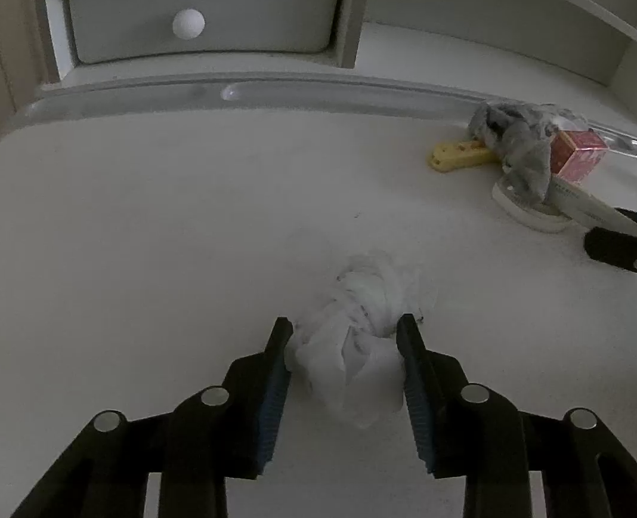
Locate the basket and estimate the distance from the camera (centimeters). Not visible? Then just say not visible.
not visible
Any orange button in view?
No
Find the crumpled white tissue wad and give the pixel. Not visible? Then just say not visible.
<361, 321>
